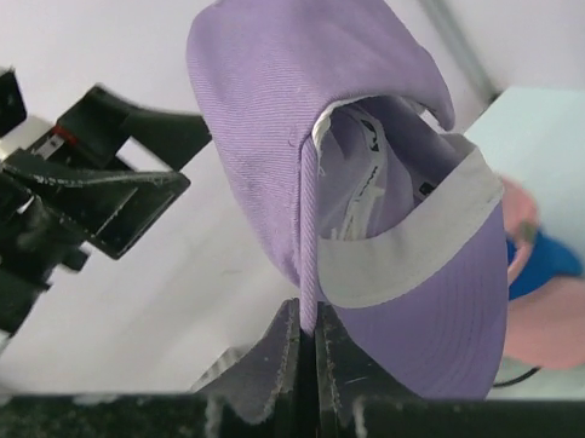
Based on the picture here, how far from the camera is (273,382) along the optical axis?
79 mm

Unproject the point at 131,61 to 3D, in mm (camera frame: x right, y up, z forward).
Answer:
(-247, 242, 754)

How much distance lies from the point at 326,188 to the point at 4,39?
0.704m

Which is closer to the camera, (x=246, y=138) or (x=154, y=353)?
(x=246, y=138)

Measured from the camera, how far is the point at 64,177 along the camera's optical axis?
34.0 cm

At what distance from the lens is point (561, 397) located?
0.452 meters

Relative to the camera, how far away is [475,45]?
2.881 feet

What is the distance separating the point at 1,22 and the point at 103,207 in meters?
0.507

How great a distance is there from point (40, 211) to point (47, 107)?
39.9 centimetres

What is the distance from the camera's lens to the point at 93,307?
848 mm

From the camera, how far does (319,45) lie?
0.142 metres

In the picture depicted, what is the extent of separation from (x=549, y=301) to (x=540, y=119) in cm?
42.2

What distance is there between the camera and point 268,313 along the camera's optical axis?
0.959m

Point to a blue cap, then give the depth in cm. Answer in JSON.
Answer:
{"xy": [539, 259], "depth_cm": 42.9}

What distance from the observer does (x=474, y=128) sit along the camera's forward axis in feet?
2.865

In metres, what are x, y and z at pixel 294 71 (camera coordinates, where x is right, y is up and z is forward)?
(0.001, 0.040, 0.133)

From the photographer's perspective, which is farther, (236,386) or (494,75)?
(494,75)

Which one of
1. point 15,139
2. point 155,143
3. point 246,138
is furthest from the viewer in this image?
point 155,143
